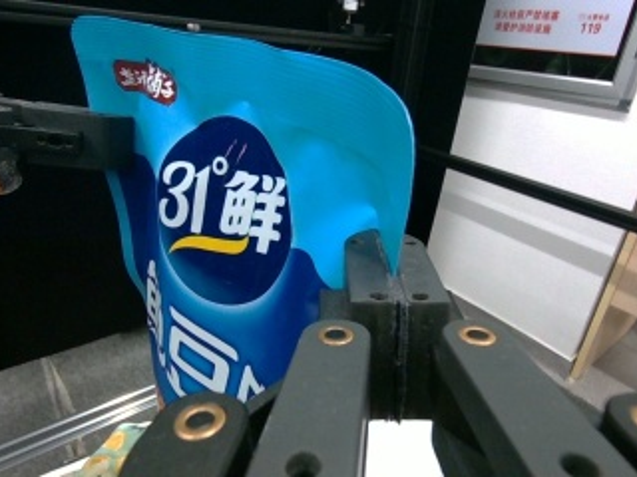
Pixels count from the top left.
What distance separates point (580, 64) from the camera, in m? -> 1.226 meters
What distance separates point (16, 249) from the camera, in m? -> 1.130 meters
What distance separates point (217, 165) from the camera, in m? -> 0.171 meters
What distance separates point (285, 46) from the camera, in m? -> 1.214 meters
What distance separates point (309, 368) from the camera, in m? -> 0.063 meters
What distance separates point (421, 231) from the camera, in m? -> 1.584 meters
